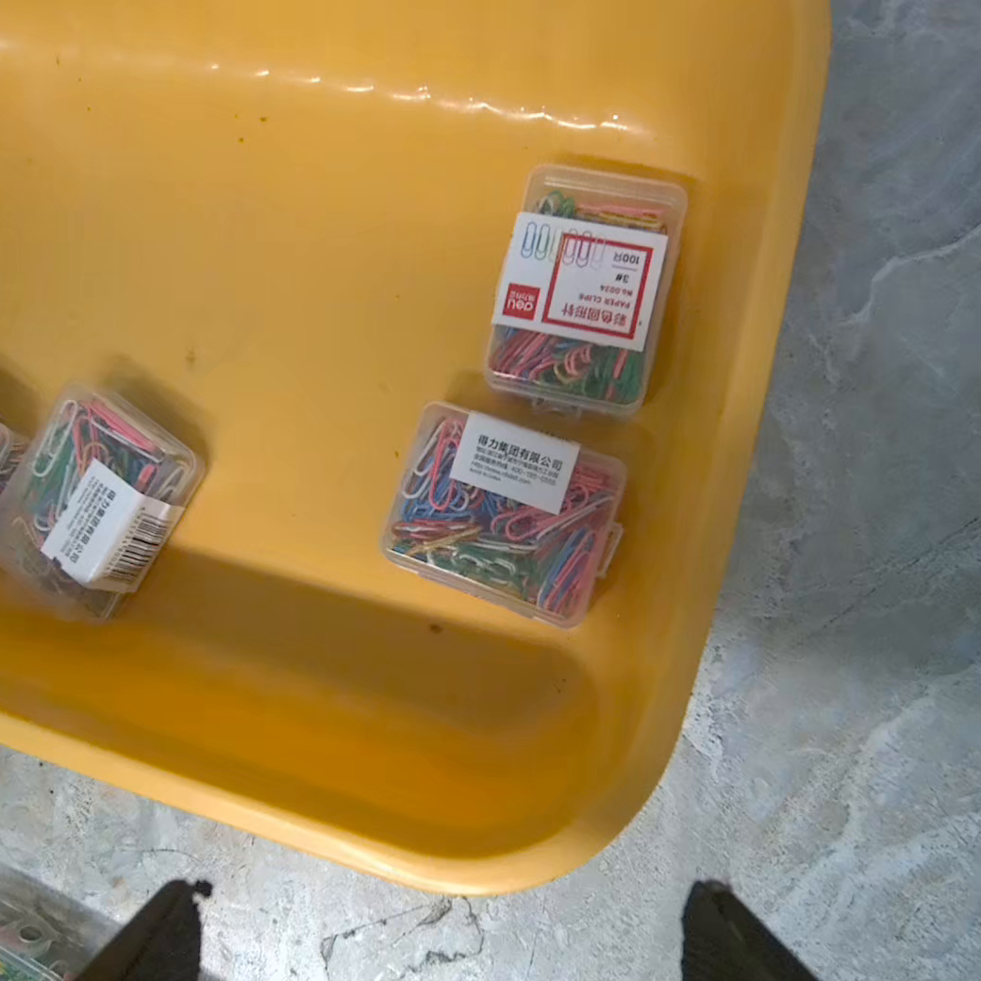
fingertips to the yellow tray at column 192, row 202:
left 97 mm, up 94 mm and forward 221 mm
